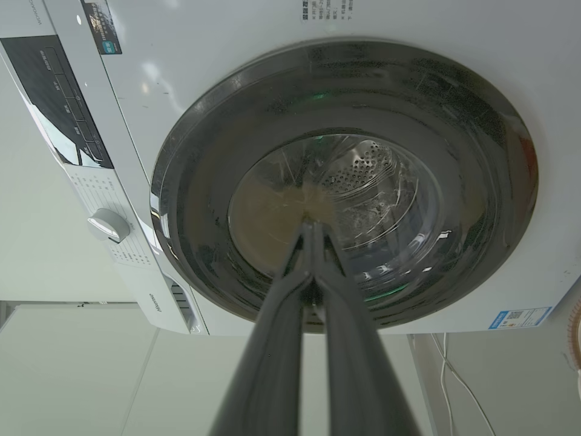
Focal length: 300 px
* **point <437, 122> range from camera:** 30.9 cm
* **estimated depth of point <54, 393>:** 119.3 cm
* **point <493, 408> z-depth:** 80.1 cm
* **larger camera distance point <278, 82> or point <148, 222>:** Point <148, 222>
* **d(point <278, 82>, point <148, 222>):** 31.1 cm
* **point <551, 251> camera depth:** 45.4 cm
* **point <373, 284> depth from viewpoint:** 52.1 cm
* **range point <373, 284> to point <437, 122>:** 30.4 cm
